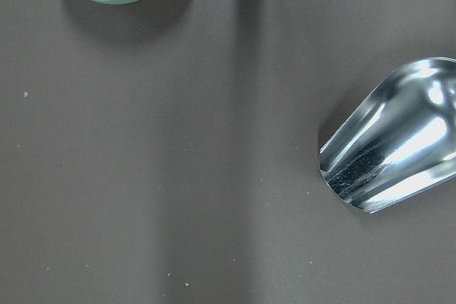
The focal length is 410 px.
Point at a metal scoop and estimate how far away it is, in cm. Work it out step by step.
Location: (428, 123)
Endpoints: (397, 69), (446, 179)
Size in the image = √((446 - 397)² + (179 - 69)²) = 120 px
Actual size ≈ 9.7 cm
Depth = focal length × actual size / size in the image = 410 × 9.7 / 120 = 33.1 cm
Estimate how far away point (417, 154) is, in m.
0.340
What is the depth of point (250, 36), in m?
0.384
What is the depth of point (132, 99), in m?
0.396
